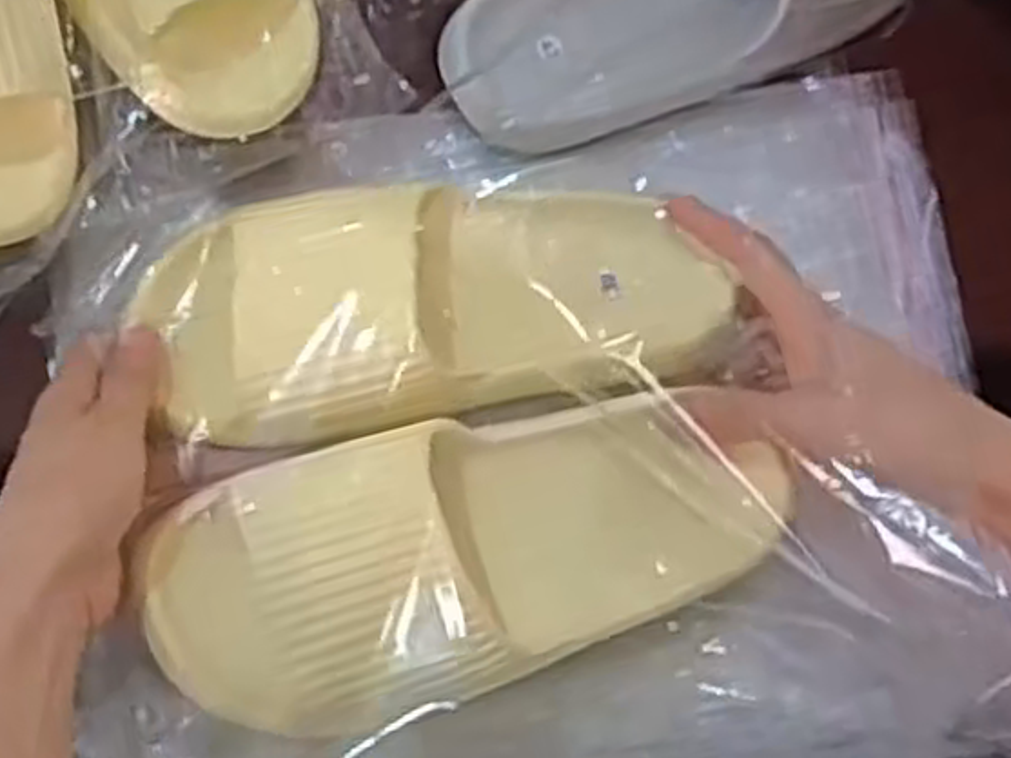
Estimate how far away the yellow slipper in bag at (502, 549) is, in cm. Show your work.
Opposite edges: (154, 660), (779, 454)
Real size ≈ 24.6 cm
Size in pixels = √((779 - 154)² + (660 - 454)²) = 658 px
Focal length ≈ 1280 px
Depth = focal length · real size / size in pixels = 1280 · 24.6 / 658 = 47.9 cm
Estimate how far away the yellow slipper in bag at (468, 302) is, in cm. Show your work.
Opposite edges: (167, 375), (729, 273)
Real size ≈ 23.2 cm
Size in pixels = √((729 - 167)² + (375 - 273)²) = 571 px
Depth = focal length · real size / size in pixels = 1280 · 23.2 / 571 = 52.0 cm
